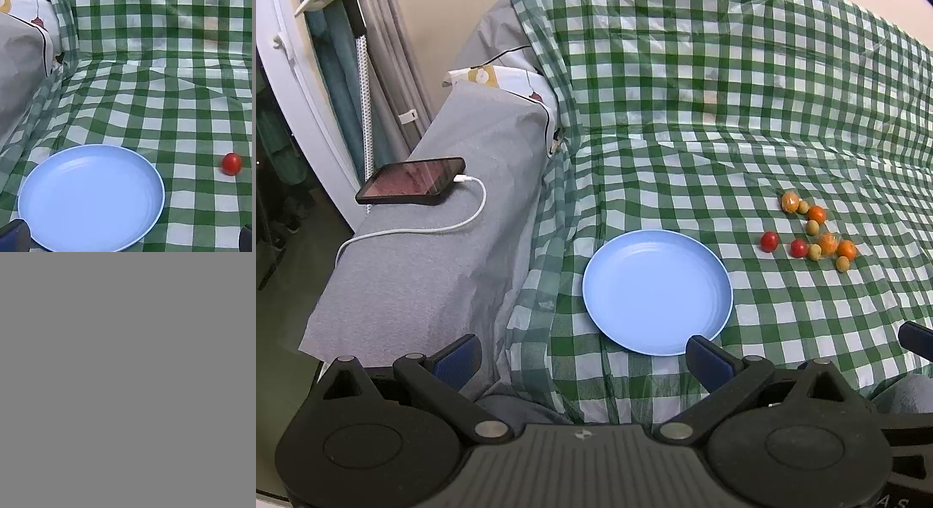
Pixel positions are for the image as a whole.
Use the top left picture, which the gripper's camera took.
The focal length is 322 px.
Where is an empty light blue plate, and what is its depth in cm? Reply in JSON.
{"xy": [91, 200], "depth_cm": 44.3}
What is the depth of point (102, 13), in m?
0.72
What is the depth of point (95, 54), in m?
0.76
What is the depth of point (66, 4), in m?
0.68
